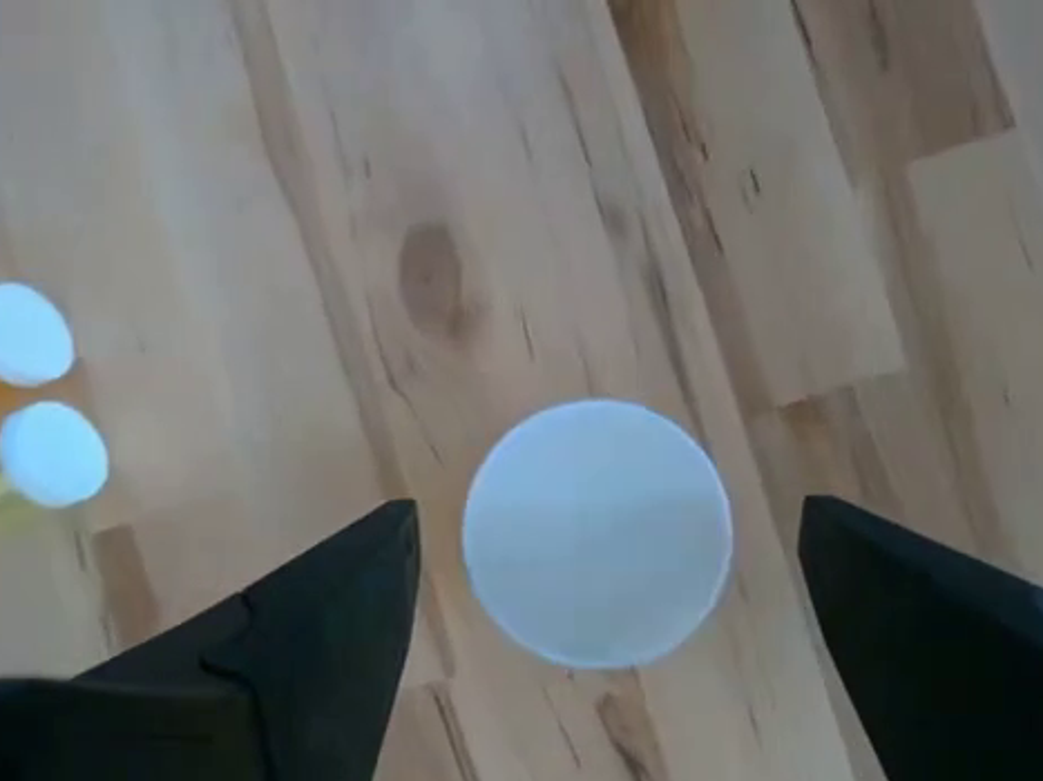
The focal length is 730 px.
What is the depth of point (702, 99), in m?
0.187
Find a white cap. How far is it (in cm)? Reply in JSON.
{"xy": [54, 465], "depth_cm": 18.0}
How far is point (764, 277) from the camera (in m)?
0.185
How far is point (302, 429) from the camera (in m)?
0.192
